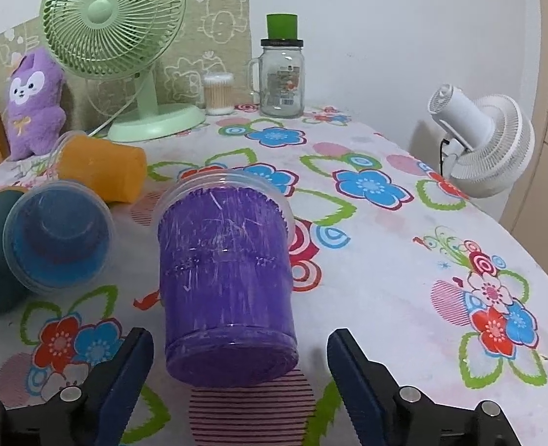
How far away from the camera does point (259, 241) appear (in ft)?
0.40

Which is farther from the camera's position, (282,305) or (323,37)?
(323,37)

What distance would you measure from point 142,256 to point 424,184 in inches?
11.76

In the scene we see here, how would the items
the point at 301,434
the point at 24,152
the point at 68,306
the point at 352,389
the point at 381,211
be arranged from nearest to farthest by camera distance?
1. the point at 352,389
2. the point at 301,434
3. the point at 68,306
4. the point at 381,211
5. the point at 24,152

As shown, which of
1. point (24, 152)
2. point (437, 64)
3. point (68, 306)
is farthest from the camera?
point (437, 64)

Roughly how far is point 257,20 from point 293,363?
0.63 meters

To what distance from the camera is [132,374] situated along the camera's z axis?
83 mm

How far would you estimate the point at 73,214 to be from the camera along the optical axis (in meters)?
0.16

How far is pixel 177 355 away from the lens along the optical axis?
0.306ft

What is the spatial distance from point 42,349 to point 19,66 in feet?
1.90

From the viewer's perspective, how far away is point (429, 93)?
0.71 m

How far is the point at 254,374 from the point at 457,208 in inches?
10.56

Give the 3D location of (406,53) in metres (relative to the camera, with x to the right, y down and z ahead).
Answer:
(0.347, -0.438, 0.630)

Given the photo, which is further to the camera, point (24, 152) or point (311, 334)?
point (24, 152)

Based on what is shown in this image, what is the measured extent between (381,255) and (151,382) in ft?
0.56

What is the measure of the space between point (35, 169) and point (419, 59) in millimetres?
883

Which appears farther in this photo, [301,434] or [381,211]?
[381,211]

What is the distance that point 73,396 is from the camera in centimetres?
5.9

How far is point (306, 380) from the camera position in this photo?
0.424 ft

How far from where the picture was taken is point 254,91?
60.3 cm

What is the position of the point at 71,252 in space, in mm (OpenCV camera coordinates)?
(-145, 18, 181)

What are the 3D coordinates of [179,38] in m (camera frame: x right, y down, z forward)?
(-0.173, -0.374, 0.500)

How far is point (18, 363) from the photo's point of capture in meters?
0.12
